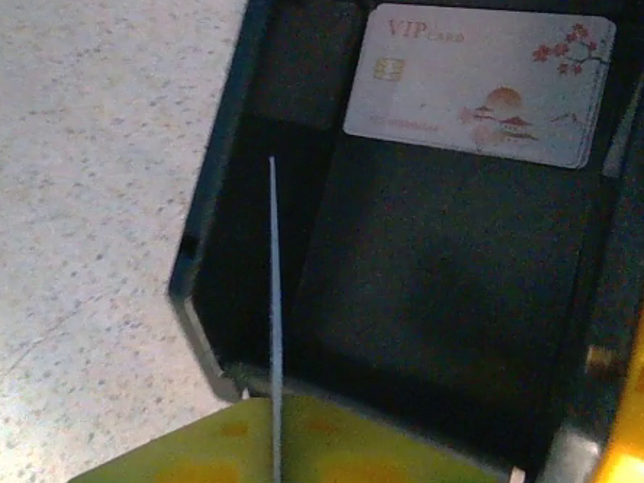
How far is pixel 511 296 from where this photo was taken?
0.675 ft

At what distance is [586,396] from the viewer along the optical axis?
5.16 inches

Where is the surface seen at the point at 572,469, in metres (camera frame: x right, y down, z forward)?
(0.058, 0.053, 0.140)

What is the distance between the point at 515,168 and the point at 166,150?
0.160m

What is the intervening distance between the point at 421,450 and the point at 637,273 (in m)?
0.081

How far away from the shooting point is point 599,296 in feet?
0.433

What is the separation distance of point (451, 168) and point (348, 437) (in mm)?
158

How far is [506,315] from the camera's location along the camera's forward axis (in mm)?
205

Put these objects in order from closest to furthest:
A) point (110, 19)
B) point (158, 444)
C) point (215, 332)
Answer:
point (158, 444) → point (215, 332) → point (110, 19)

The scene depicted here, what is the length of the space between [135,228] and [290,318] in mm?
96

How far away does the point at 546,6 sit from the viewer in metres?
0.207

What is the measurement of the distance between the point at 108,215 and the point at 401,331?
0.520 feet

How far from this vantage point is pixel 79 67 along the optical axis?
29.9 centimetres

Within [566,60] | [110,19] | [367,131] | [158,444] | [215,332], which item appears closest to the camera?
[158,444]

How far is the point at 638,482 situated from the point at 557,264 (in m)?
0.085

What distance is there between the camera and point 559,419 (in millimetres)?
139

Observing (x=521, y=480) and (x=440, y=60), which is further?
(x=440, y=60)

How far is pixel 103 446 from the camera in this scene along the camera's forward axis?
267 mm

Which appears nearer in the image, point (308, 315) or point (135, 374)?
point (308, 315)

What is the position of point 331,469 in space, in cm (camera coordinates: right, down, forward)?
(0.1, 2.8, 7.2)

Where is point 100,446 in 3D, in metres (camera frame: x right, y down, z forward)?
(-0.106, 0.098, 0.267)

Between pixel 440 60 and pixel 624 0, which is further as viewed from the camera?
pixel 440 60

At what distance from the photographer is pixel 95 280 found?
0.279 meters
